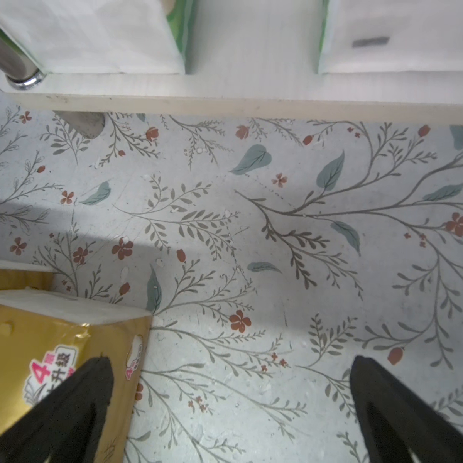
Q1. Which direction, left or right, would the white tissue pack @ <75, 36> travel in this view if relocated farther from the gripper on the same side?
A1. left

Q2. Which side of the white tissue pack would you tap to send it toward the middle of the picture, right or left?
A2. left

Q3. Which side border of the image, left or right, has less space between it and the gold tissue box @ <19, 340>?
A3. left

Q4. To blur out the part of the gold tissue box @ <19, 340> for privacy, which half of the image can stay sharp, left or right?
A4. right

